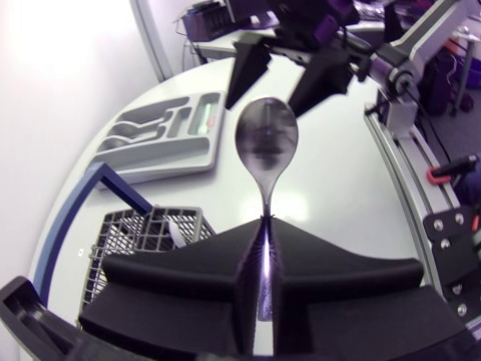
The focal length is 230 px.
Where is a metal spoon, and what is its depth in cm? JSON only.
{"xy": [266, 126], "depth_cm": 9.8}
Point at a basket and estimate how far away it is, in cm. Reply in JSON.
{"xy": [132, 234], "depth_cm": 20.6}
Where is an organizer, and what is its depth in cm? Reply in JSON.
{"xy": [159, 144], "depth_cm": 45.1}
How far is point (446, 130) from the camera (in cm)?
130.9
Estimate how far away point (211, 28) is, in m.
1.131
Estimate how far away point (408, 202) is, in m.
0.289
